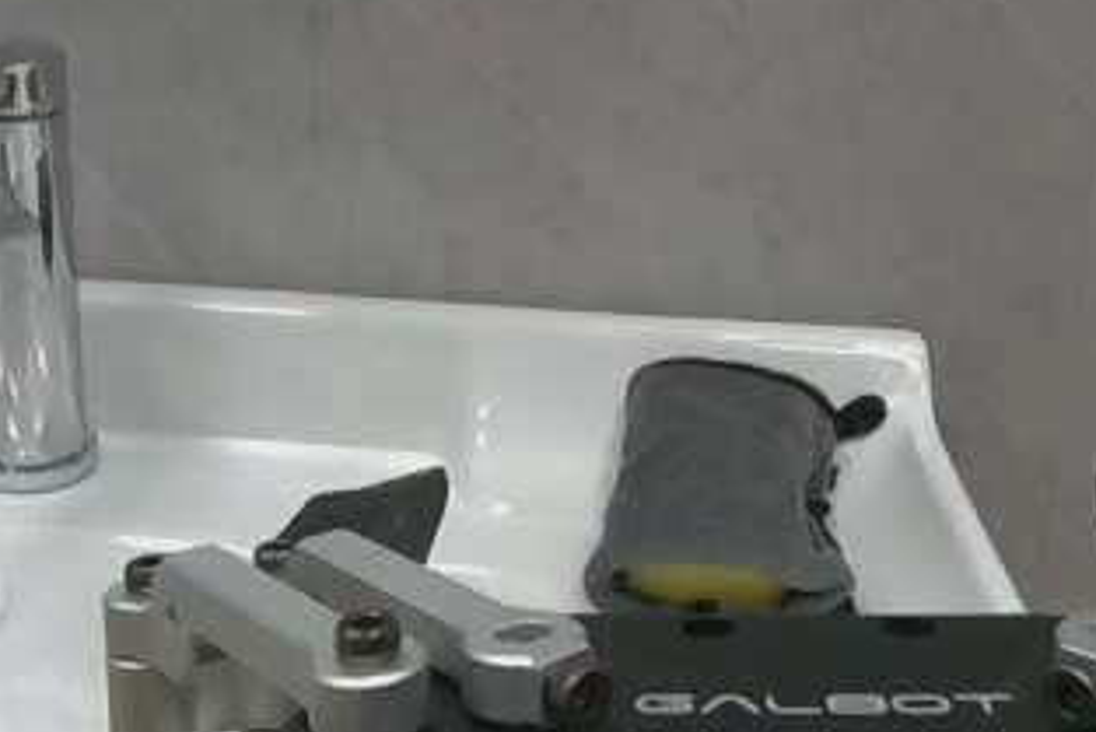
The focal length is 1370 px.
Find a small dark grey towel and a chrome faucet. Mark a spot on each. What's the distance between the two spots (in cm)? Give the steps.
Small dark grey towel: at (730, 471), depth ≈ 55.1 cm
Chrome faucet: at (5, 243), depth ≈ 55.5 cm
Offset in the image plane ≈ 31.0 cm
Depth offset = 55.5 - 55.1 = 0.4 cm
Total distance = √(offset in the image plane² + depth offset²) = √(31.0² + 0.4²) = 31.0 cm
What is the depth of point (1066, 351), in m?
0.70
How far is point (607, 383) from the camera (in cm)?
64.6
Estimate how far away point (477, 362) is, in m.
0.65
